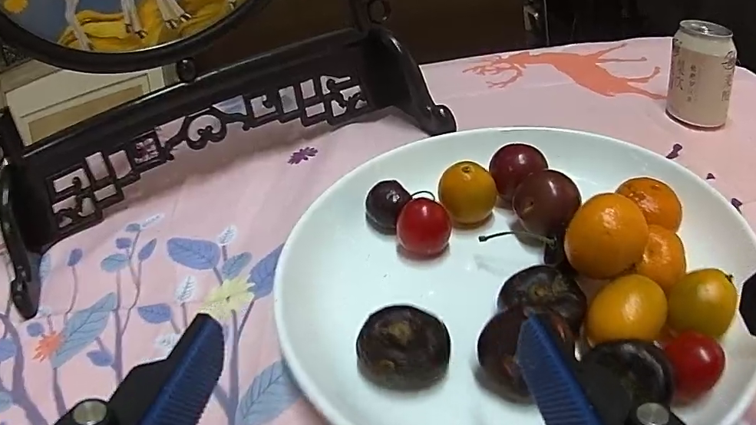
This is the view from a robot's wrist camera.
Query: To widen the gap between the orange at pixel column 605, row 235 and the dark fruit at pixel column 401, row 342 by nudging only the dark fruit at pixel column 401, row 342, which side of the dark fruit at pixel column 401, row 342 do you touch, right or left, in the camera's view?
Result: right
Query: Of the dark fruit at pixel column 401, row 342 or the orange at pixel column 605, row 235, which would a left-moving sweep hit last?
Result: the dark fruit
